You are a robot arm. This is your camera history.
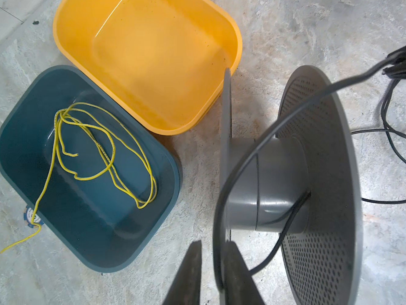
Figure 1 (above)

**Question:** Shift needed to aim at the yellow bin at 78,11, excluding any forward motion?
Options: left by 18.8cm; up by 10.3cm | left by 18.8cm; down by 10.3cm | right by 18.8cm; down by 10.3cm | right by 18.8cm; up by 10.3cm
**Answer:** left by 18.8cm; up by 10.3cm

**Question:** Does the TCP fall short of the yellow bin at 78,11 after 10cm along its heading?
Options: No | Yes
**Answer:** Yes

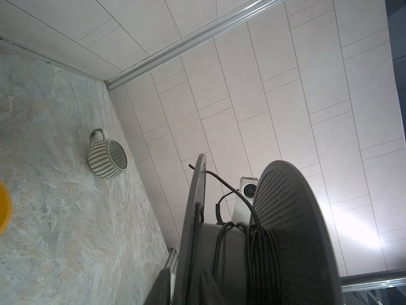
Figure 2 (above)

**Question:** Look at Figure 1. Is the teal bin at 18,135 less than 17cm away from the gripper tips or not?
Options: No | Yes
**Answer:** No

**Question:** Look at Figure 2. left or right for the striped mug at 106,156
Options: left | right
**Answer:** left

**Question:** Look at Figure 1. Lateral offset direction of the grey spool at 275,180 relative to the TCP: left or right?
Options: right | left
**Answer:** right

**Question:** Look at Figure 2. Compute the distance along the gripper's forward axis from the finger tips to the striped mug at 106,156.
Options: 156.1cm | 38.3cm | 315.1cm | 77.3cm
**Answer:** 38.3cm

